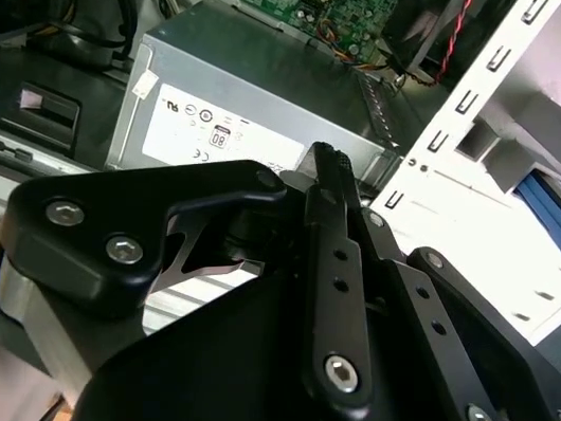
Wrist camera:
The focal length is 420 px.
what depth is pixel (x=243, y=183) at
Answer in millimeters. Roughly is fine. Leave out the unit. 107
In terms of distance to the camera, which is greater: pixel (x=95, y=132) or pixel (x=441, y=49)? pixel (x=95, y=132)
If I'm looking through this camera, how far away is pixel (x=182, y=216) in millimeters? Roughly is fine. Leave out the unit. 92
